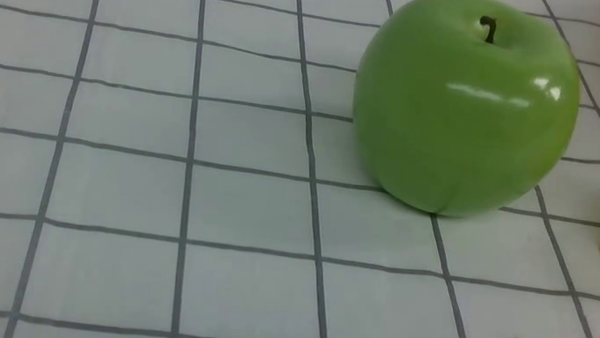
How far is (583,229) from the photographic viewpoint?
32.6cm

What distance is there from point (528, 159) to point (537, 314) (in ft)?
0.179

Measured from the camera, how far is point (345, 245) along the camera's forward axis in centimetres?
28.4

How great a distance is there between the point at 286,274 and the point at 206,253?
2.8cm

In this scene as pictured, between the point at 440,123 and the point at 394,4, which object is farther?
the point at 394,4

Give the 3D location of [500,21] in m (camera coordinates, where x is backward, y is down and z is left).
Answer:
(-0.291, -0.051, -0.070)

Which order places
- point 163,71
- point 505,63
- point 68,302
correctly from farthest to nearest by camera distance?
point 163,71 > point 505,63 > point 68,302

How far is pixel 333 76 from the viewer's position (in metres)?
0.361

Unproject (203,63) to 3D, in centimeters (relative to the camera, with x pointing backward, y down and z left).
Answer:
(-34.3, -4.5, 4.1)

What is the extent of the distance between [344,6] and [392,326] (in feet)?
0.651

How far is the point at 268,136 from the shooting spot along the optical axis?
318 millimetres

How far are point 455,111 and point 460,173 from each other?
24 mm

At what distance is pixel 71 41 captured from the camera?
0.331m

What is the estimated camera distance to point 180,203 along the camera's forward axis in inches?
10.94

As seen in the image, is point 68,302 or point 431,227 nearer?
point 68,302

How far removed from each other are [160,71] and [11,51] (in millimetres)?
60

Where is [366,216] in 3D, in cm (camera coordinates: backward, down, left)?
(-29.8, 1.8, -2.4)

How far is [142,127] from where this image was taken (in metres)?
0.303

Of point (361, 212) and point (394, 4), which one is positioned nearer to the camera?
point (361, 212)

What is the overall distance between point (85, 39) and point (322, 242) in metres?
0.137

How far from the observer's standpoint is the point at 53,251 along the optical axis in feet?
0.812

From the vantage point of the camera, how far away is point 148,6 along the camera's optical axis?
36.4 centimetres

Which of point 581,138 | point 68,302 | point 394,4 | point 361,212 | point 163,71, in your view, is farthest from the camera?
point 394,4
